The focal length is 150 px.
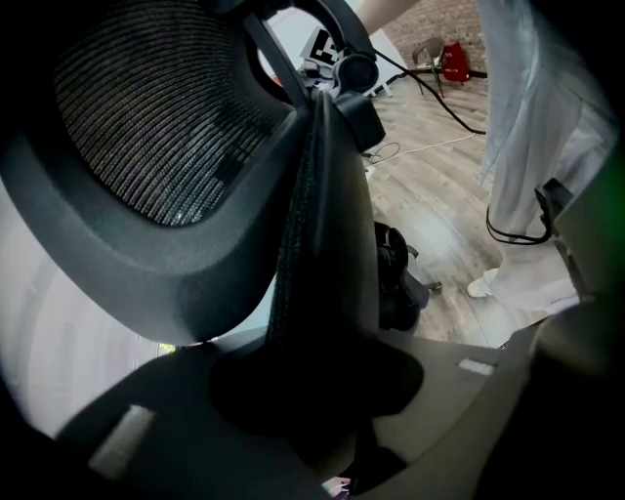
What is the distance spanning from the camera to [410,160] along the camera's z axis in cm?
113.0

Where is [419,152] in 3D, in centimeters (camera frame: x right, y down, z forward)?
(102.4, -93.8, 108.5)

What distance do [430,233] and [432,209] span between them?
200 millimetres

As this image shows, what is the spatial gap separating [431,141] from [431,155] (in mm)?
237

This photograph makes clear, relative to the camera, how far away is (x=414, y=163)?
109.1 centimetres

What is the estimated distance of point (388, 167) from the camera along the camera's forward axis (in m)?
1.291

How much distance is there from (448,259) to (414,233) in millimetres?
296

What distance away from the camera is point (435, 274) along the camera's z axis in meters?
0.755

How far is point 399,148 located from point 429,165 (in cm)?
45.0

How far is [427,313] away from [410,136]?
1.761 m

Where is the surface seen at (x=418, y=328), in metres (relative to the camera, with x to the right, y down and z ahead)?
(0.628, 0.471, 0.707)

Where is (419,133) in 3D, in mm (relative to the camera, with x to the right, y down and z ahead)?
(1152, -1268, 1137)

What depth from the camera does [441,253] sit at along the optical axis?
30.00 inches

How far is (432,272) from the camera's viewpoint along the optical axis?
77.1cm

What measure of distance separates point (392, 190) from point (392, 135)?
36.98 inches

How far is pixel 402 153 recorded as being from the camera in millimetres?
1216

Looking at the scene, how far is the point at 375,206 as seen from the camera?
1.249 metres

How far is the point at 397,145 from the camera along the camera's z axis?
1.294 metres
